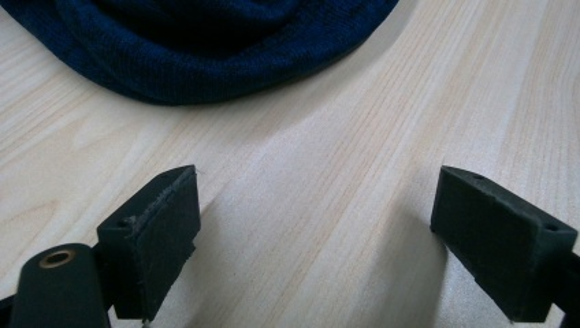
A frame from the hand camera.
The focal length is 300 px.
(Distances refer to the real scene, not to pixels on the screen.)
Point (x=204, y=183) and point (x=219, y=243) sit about 26 mm from each other.
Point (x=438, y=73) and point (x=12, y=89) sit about 209 mm from each other.
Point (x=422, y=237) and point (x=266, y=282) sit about 60 mm from each other.
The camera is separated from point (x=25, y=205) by 116 mm.
